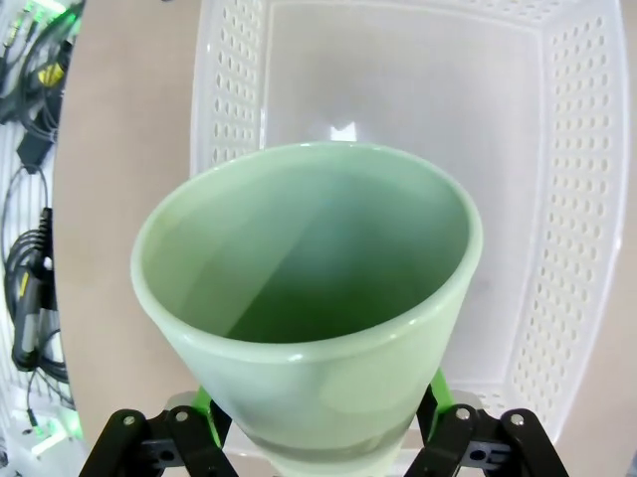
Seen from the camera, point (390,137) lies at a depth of 9.0 inches.
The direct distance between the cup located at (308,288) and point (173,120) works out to 7.2 inches.
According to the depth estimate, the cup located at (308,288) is 5.5 inches from the camera.
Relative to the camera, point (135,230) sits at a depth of 9.9 inches.
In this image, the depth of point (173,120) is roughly 9.5 inches.
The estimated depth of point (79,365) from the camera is 10.7 inches.
